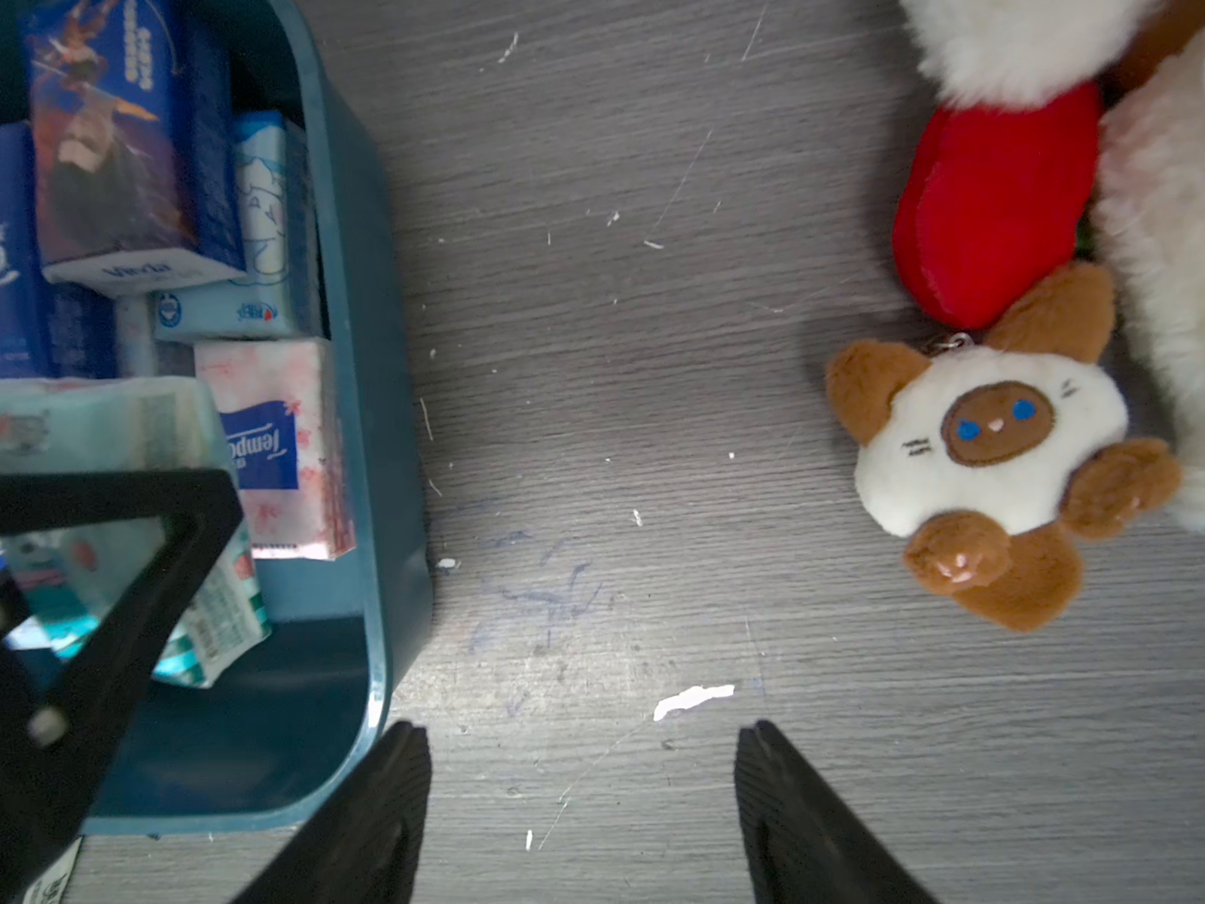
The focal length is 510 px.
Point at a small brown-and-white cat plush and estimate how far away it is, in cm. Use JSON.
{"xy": [991, 447], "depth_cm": 15.3}
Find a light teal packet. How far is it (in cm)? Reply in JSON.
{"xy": [90, 422], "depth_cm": 12.6}
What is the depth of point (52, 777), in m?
0.094
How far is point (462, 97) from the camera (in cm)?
19.7
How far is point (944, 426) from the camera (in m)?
0.157
